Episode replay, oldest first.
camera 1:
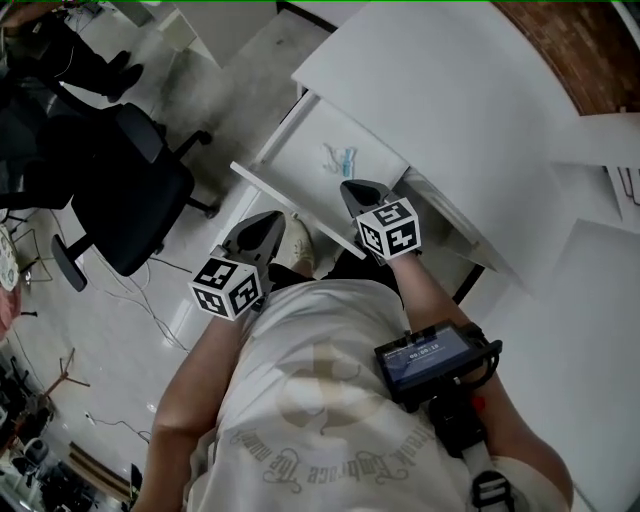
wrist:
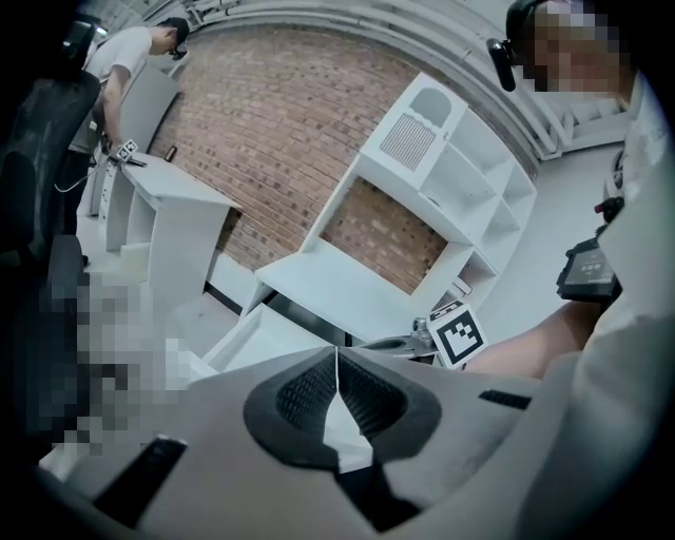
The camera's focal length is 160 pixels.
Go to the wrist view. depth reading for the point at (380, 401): 0.066 metres
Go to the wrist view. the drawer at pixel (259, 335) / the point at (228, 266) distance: 0.867 metres
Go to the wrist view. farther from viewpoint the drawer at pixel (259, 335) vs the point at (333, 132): the point at (333, 132)
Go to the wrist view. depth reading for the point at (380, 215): 0.940 metres
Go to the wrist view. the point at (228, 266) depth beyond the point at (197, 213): 0.409 metres
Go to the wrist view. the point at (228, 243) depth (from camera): 1.036 metres
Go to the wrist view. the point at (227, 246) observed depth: 1.041 metres
